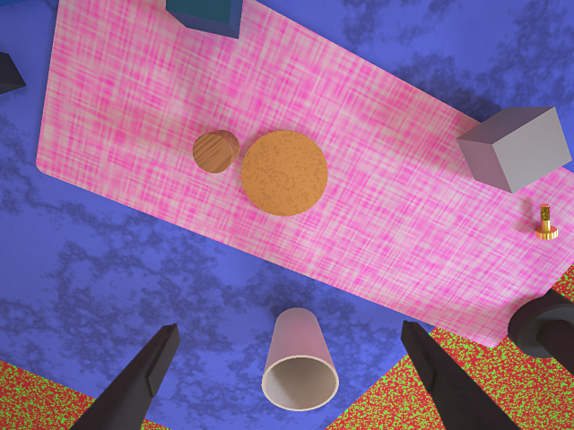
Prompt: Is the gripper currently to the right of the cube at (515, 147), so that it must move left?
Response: no

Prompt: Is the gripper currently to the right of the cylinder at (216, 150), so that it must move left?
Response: yes

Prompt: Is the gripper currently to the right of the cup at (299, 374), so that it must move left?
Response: no

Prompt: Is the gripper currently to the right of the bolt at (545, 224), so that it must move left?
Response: no

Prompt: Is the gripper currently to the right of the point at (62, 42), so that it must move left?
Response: yes

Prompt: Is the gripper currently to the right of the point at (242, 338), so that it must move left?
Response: yes

